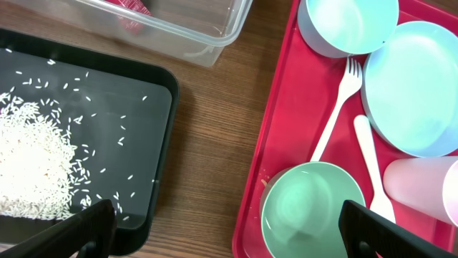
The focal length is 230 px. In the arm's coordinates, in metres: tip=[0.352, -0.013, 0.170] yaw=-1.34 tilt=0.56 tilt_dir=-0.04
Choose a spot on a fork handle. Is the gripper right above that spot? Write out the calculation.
Fork handle: at (325, 137)
Going straight down, the gripper lands at: (202, 170)
Gap right in the picture: about 0.151 m
Gap up in the picture: about 0.041 m
Picture right, in the arm's axes = (cos(yaw), sin(yaw)) = (cos(-1.34), sin(-1.34)) = (0.229, -0.973)
Picture up, in the arm's axes = (-sin(yaw), cos(yaw)) = (0.973, 0.229)
Move = gap right * picture right + gap up * picture up = 0.151 * (0.229, -0.973) + 0.041 * (0.973, 0.229) = (0.074, -0.138) m
New position = tip + move = (0.352, -0.013) + (0.074, -0.138) = (0.426, -0.151) m
Length of the move = sqrt(0.074^2 + (-0.138)^2) = 0.157 m
Lined up (within 0.02 m)? 0.157 >= 0.02, so no
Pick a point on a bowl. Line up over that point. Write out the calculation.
Bowl: at (347, 27)
Going straight down, the gripper lands at: (202, 170)
Gap right in the picture: about 0.189 m
Gap up in the picture: about 0.191 m
Picture right, in the arm's axes = (cos(yaw), sin(yaw)) = (cos(-1.34), sin(-1.34)) = (0.229, -0.973)
Picture up, in the arm's axes = (-sin(yaw), cos(yaw)) = (0.973, 0.229)
Move = gap right * picture right + gap up * picture up = 0.189 * (0.229, -0.973) + 0.191 * (0.973, 0.229) = (0.229, -0.140) m
New position = tip + move = (0.352, -0.013) + (0.229, -0.140) = (0.581, -0.153) m
Length of the move = sqrt(0.229^2 + (-0.140)^2) = 0.268 m
Already lined up (within 0.02 m)? 0.268 >= 0.02, so no
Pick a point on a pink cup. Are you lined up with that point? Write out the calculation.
Pink cup: at (420, 179)
Going straight down, the gripper lands at: (202, 170)
Gap right in the picture: about 0.237 m
Gap up in the picture: about -0.005 m
Picture right, in the arm's axes = (cos(yaw), sin(yaw)) = (cos(-1.34), sin(-1.34)) = (0.229, -0.973)
Picture up, in the arm's axes = (-sin(yaw), cos(yaw)) = (0.973, 0.229)
Move = gap right * picture right + gap up * picture up = 0.237 * (0.229, -0.973) + (-0.005) * (0.973, 0.229) = (0.049, -0.232) m
New position = tip + move = (0.352, -0.013) + (0.049, -0.232) = (0.401, -0.245) m
Length of the move = sqrt(0.049^2 + (-0.232)^2) = 0.237 m
Lined up (within 0.02 m)? 0.237 >= 0.02, so no
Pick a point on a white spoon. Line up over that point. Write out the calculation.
White spoon: at (381, 205)
Going straight down, the gripper lands at: (202, 170)
Gap right in the picture: about 0.232 m
Gap up in the picture: about -0.045 m
Picture right, in the arm's axes = (cos(yaw), sin(yaw)) = (cos(-1.34), sin(-1.34)) = (0.229, -0.973)
Picture up, in the arm's axes = (-sin(yaw), cos(yaw)) = (0.973, 0.229)
Move = gap right * picture right + gap up * picture up = 0.232 * (0.229, -0.973) + (-0.045) * (0.973, 0.229) = (0.009, -0.236) m
New position = tip + move = (0.352, -0.013) + (0.009, -0.236) = (0.361, -0.249) m
Length of the move = sqrt(0.009^2 + (-0.236)^2) = 0.236 m
Already lined up (within 0.02 m)? 0.236 >= 0.02, so no
